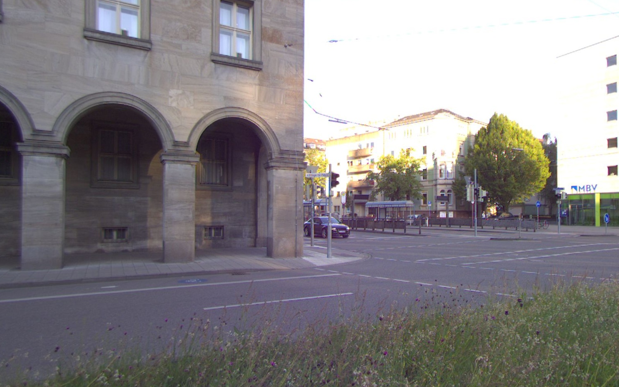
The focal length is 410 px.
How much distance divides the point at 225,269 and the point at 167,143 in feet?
14.2

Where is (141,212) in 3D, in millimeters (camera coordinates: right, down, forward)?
(-6434, 737, 16313)

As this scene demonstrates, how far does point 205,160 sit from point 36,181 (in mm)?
6586

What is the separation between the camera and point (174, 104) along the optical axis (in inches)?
536

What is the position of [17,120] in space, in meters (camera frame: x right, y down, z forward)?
(-7.89, -1.90, 11.85)

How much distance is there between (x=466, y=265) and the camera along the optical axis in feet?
40.4

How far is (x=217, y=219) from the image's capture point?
17.5 meters

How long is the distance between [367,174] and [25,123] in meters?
53.5

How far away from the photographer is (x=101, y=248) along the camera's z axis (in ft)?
51.2

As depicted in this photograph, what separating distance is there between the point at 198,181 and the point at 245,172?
1.96 metres

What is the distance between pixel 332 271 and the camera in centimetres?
1151

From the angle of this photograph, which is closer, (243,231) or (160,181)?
(160,181)

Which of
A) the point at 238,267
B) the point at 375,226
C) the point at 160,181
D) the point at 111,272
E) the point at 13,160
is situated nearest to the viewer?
the point at 111,272

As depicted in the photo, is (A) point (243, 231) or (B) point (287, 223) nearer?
(B) point (287, 223)

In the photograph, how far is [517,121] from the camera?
5953cm

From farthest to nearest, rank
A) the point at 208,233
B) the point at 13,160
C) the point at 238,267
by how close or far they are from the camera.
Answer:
the point at 208,233
the point at 13,160
the point at 238,267

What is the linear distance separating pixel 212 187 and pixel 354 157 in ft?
199

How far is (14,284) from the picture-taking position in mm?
10232

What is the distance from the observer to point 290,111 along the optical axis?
15388mm

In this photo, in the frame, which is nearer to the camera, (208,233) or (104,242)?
(104,242)

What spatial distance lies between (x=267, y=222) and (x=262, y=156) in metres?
3.99

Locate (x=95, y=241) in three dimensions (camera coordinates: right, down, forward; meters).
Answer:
(-7.80, 1.70, 15.62)

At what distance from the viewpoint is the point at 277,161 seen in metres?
14.9
